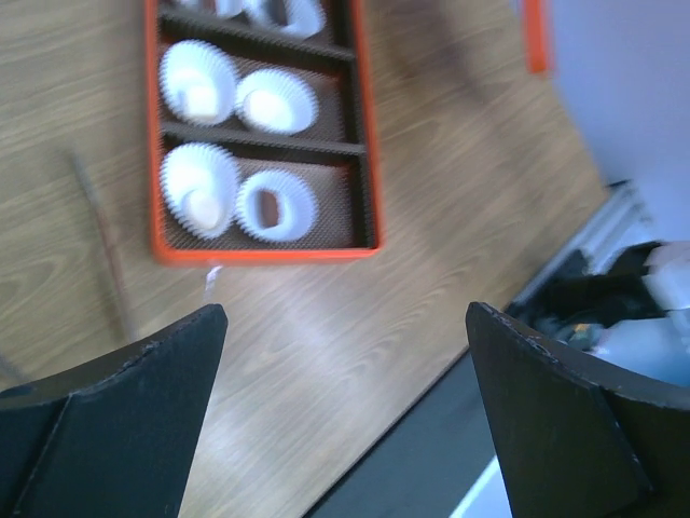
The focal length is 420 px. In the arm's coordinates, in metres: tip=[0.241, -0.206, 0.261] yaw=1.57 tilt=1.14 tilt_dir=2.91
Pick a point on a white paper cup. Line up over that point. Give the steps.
White paper cup: at (298, 209)
Spot straight below the gripper: (217, 335)
Offset right in the image ≈ 0.063 m
Offset up in the image ≈ 0.117 m
Image right, in the arm's axes = (cos(yaw), sin(yaw)) = (cos(1.57), sin(1.57)) = (0.001, 1.000)
Image up, in the arm's axes = (-sin(yaw), cos(yaw)) = (-1.000, 0.001)
Move = offset right × image right + offset up × image up = 0.063 × (0.001, 1.000) + 0.117 × (-1.000, 0.001) = (-0.117, 0.063) m
Target = tip + move = (0.241, -0.206) + (-0.117, 0.063) = (0.124, -0.143) m
Length of the move = √((-0.117)² + 0.063²) = 0.133 m
Lined up before moving (within 0.02 m)? 0.133 ≥ 0.02, so no
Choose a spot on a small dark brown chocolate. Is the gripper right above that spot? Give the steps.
Small dark brown chocolate: at (270, 202)
Spot straight below the gripper: (217, 335)
Offset right in the image ≈ 0.037 m
Offset up in the image ≈ 0.121 m
Image right, in the arm's axes = (cos(yaw), sin(yaw)) = (cos(1.57), sin(1.57)) = (0.001, 1.000)
Image up, in the arm's axes = (-sin(yaw), cos(yaw)) = (-1.000, 0.001)
Move = offset right × image right + offset up × image up = 0.037 × (0.001, 1.000) + 0.121 × (-1.000, 0.001) = (-0.121, 0.037) m
Target = tip + move = (0.241, -0.206) + (-0.121, 0.037) = (0.120, -0.169) m
Length of the move = √((-0.121)² + 0.037²) = 0.127 m
Lined up (within 0.02 m)? 0.127 ≥ 0.02, so no
